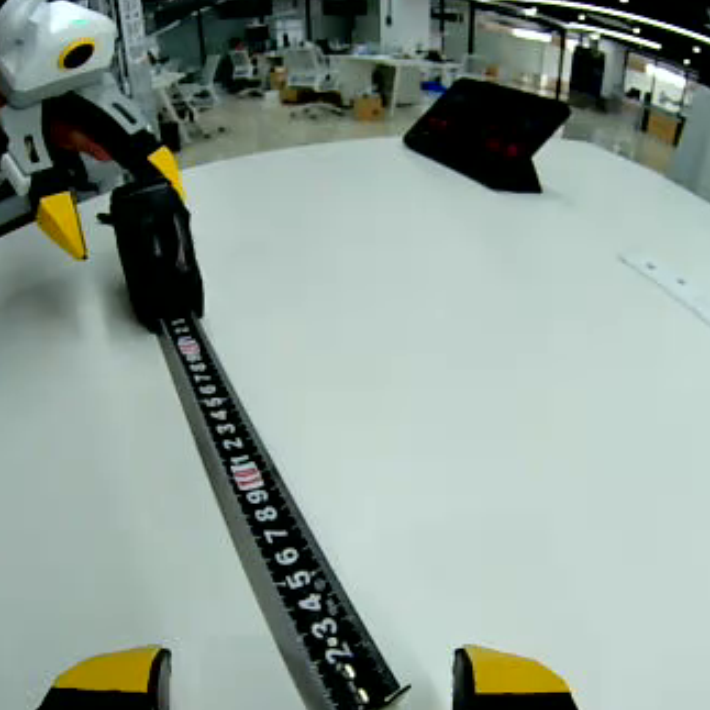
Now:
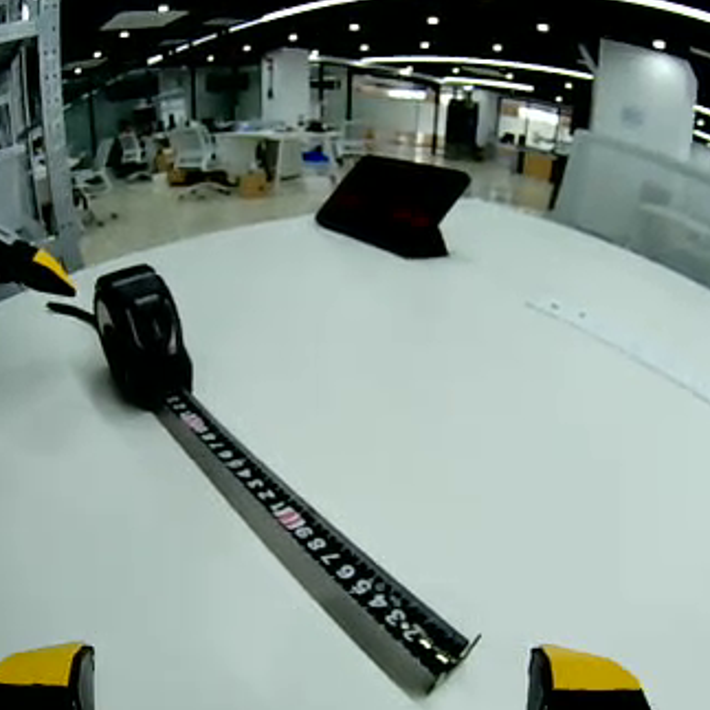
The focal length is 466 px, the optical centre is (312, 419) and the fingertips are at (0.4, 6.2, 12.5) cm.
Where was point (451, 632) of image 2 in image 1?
[382, 666]
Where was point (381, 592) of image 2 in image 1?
[318, 591]
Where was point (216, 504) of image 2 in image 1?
[190, 450]
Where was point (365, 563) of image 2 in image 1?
[312, 551]
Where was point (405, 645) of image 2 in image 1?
[321, 668]
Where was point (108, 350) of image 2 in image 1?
[125, 265]
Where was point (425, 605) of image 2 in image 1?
[361, 623]
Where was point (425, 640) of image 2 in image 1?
[350, 667]
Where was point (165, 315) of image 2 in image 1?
[171, 231]
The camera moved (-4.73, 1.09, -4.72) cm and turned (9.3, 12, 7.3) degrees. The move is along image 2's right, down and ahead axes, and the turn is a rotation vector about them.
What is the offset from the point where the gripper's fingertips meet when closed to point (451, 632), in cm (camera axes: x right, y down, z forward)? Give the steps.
Match in image 1: (382, 666)
Lens distortion: large, but it has little effect on this depth
Corrected for the turn = (382, 666) rotated by (-9.3, -12, -7.3) degrees = (325, 761)
Parallax in y = 761 - 632 = 129 px
Pixels from centre = 761 - 419 = 342 px
Depth = (focal length · move down - pixels from centre · move ahead) / parallax = (466 · 1.09 - 342 · (-4.72)) / 129 = (507.94 - (-1614.24)) / 129 = 2122.18 / 129 = 16.5 cm
Right of the camera ≈ 5.5 cm
Down from the camera ≈ 8.5 cm
Offset = (right, down, depth) - fingertips = (5.5, 8.5, 16.5) - (0.4, 6.2, 12.5) = (5.1, 2.3, 4.0) cm
Would closing now pinch that exact spot? no
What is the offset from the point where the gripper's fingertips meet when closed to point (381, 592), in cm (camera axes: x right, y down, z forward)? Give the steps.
Match in image 1: (318, 591)
Lens distortion: small
Corrected for the turn = (318, 591) rotated by (-9.3, -12, -7.3) degrees = (245, 691)
Parallax in x = 245 - 381 = -136 px
Pixels from centre = 245 - 312 = -67 px
Depth = (focal length · move right - pixels from centre · move ahead) / parallax = (466 · (-4.73) - (-67) · (-4.72)) / (-136) = (-2204.18 - 316.24) / (-136) = -2520.42 / (-136) = 18.5 cm
Right of the camera ≈ 2.9 cm
Down from the camera ≈ 7.3 cm
Offset = (right, down, depth) - fingertips = (2.9, 7.3, 18.5) - (0.4, 6.2, 12.5) = (2.5, 1.1, 6.0) cm
Would closing now pinch that exact spot? no
